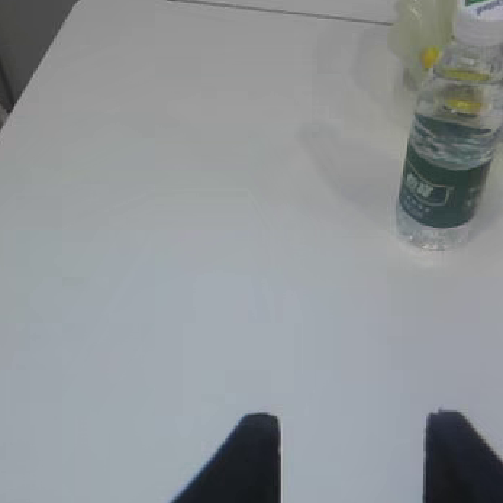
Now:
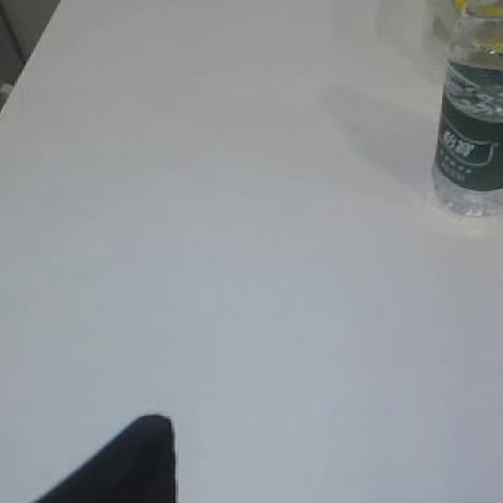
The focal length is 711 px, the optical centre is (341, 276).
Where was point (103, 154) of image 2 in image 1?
[96, 174]
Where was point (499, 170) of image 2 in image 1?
[453, 210]
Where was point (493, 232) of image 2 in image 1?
[447, 264]
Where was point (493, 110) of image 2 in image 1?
[450, 159]
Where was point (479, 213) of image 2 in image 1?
[434, 247]
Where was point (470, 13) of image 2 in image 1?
[435, 73]
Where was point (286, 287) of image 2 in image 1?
[260, 304]
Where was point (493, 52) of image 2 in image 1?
[452, 111]
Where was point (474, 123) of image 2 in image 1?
[434, 169]
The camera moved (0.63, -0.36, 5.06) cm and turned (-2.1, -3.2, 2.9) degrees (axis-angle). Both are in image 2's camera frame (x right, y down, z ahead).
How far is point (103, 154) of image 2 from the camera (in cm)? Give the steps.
In image 1: (96, 174)
Lens distortion: small
Without the rotation = (96, 174) rotated by (2.1, 3.2, -2.9) degrees = (133, 161)
Disparity in x = 133 - 103 = 30 px
Pixels from centre = 133 - 341 = -208 px
Depth = (focal length * move right - pixels from centre * move ahead) / disparity = (711 * 0.63 - (-208) * 5.06) / 30 = (447.93 - (-1052.48)) / 30 = 1500.41 / 30 = 50.0 cm
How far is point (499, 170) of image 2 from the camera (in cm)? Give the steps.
In image 1: (453, 210)
Lens distortion: small
Without the rotation = (453, 210) rotated by (2.1, 3.2, -2.9) degrees = (490, 176)
Disparity in x = 490 - 499 = -9 px, too small to triangulate
Depth ≈ 43.0 cm
